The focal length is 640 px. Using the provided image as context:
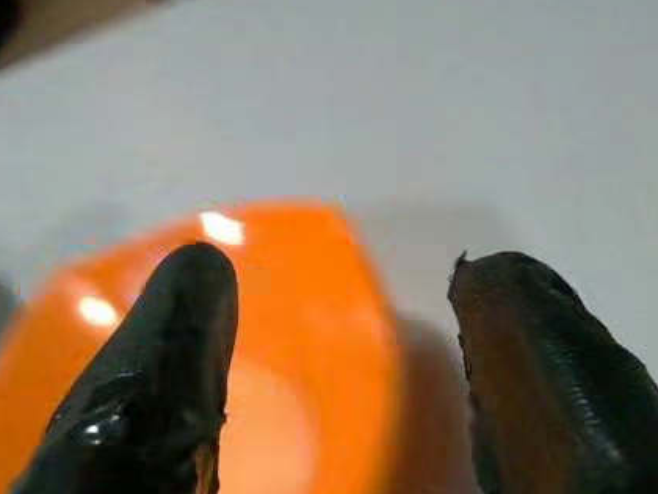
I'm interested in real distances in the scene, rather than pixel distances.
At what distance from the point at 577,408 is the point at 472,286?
32mm

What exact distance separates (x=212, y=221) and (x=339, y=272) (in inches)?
2.96

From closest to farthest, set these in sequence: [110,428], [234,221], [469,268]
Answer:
[110,428] < [469,268] < [234,221]

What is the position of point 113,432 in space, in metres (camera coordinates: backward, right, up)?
(-0.061, -0.021, -0.018)

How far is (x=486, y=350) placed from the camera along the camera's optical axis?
0.087 m

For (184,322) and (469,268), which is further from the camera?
(469,268)

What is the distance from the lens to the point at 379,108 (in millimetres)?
379

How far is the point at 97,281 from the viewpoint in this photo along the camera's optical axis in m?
0.294

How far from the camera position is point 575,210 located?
274 millimetres

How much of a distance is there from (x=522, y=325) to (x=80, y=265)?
10.17 inches

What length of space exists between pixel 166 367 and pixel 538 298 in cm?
4.6

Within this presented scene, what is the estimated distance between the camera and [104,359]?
72mm

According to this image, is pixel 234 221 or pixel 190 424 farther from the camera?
pixel 234 221

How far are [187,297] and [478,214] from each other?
23.1 centimetres

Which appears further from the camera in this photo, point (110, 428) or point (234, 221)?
point (234, 221)

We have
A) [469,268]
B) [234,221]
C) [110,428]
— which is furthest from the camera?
[234,221]

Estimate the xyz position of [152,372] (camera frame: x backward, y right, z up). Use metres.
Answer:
(-0.066, -0.019, -0.013)

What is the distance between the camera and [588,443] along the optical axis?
0.207 feet

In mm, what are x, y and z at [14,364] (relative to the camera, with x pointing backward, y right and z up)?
(-275, -139, -52)

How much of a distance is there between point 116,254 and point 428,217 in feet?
0.486

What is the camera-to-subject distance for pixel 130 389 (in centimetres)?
6.4

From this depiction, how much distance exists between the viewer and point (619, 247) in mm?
255

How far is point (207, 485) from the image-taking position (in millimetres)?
74
